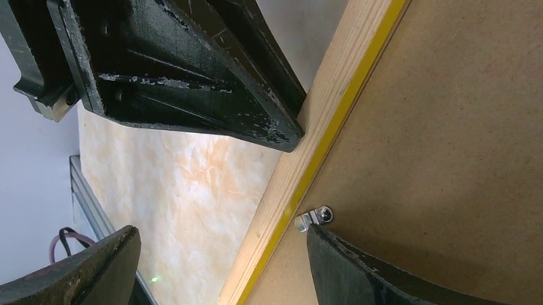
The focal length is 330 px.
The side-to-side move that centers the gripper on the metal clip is 43 millimeters to the right.
